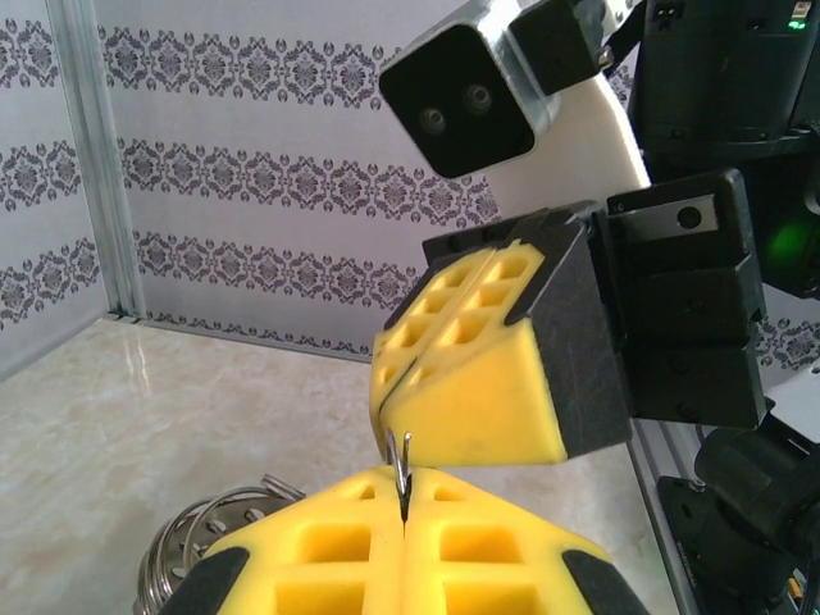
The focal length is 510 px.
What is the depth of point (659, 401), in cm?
14.6
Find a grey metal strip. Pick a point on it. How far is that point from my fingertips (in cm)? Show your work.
Where the fingertips would meet: pixel (405, 495), depth: about 9.4 cm
Grey metal strip: pixel (69, 32), depth: about 61.3 cm
Ahead = object depth - fingertip depth = 61.3 - 9.4 = 51.9 cm
Right of the fingertips: about -40.9 cm
Down from the fingertips: about -37.8 cm
Total distance = sqrt(ahead^2 + right^2 + down^2) = sqrt(51.9^2 + (-40.9)^2 + (-37.8)^2) = 76.1 cm
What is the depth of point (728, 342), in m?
0.131
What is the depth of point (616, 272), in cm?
14.6
